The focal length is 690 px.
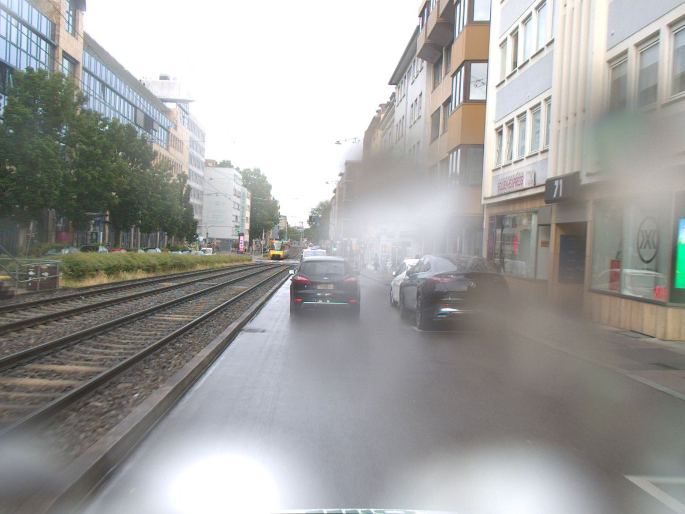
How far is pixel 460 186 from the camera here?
27.0m

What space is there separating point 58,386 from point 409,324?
954 cm

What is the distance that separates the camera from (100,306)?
1741cm

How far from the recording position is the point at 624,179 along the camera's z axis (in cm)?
1496

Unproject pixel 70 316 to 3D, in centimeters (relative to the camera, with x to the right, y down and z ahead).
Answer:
(-607, 127, 1530)

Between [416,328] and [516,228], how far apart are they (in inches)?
440

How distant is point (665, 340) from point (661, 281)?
2.38 m

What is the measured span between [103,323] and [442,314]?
6.69 metres

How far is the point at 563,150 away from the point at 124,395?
14311mm

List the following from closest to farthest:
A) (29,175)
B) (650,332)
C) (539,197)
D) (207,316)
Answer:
1. (650,332)
2. (207,316)
3. (539,197)
4. (29,175)

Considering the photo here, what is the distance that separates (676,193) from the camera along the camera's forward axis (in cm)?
1276

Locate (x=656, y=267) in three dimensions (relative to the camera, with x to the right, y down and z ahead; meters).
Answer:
(6.57, 0.21, 14.64)

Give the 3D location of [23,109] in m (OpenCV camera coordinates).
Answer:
(-17.94, -7.92, 38.40)

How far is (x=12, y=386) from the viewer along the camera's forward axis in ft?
25.6

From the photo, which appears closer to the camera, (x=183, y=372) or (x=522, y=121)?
(x=183, y=372)

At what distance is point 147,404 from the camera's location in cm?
639

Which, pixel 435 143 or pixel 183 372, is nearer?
pixel 183 372

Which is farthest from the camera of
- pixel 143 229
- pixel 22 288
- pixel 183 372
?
pixel 143 229

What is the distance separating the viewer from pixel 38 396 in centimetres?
745

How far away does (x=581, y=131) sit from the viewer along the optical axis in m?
17.2

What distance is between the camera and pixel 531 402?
7.55 metres

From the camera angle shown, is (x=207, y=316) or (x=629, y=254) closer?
(x=629, y=254)

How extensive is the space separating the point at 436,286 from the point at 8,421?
9.60m
